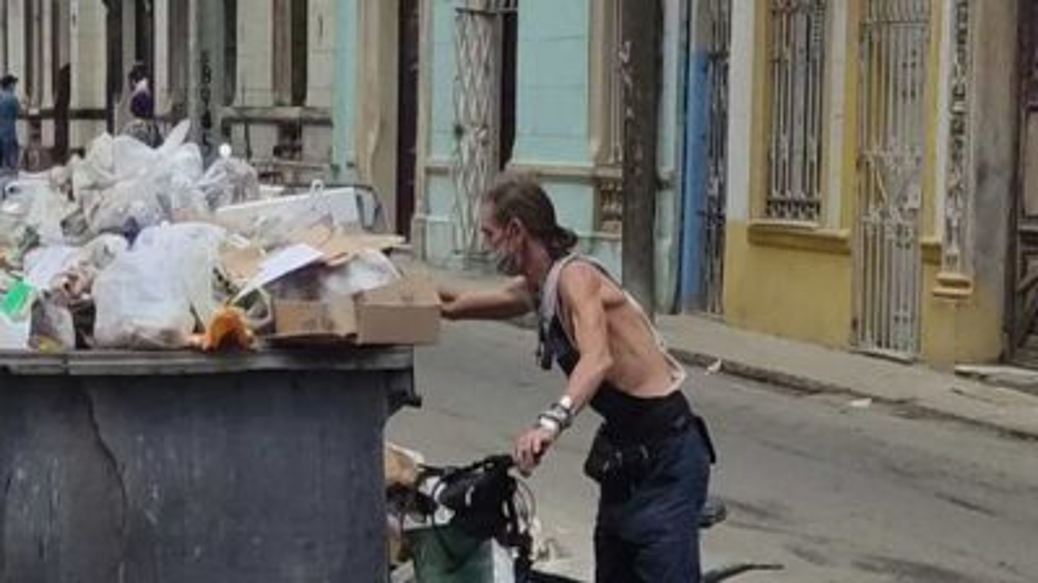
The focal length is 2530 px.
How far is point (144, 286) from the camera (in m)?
6.578
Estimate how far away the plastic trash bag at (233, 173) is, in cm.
745.3
